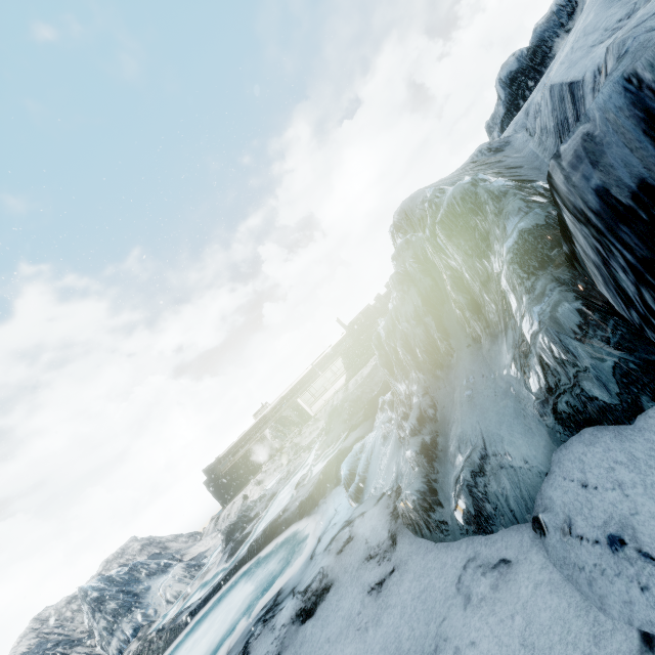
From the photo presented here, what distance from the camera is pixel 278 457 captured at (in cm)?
3362

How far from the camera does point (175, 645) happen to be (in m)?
13.7

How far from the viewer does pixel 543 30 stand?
13.5 m

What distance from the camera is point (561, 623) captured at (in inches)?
121

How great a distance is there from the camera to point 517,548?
13.5 feet

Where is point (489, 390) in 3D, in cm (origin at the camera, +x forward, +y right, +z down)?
(510, 252, 98)

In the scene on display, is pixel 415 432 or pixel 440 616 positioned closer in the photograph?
pixel 440 616

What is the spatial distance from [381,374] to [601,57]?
1964 cm

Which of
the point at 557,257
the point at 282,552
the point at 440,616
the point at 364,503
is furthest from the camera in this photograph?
the point at 282,552

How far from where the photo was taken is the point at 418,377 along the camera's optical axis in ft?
21.9

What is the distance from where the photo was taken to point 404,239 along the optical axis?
8219mm

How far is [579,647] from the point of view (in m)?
2.81

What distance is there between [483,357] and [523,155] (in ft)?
18.5

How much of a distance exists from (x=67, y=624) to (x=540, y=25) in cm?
4505

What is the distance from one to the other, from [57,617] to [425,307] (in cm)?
3559

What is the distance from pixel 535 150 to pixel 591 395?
614 centimetres

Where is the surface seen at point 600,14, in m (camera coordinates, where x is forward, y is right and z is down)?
(5.85, 4.87, -5.59)

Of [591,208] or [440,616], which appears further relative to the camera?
[440,616]

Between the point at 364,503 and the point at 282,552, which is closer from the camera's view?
the point at 364,503

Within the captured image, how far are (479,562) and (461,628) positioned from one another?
33.3 inches

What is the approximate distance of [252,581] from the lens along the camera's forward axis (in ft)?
42.3

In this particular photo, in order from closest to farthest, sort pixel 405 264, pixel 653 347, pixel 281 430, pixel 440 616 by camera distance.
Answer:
pixel 653 347 → pixel 440 616 → pixel 405 264 → pixel 281 430

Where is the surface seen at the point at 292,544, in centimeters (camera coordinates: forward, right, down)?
(1234, -133, 819)
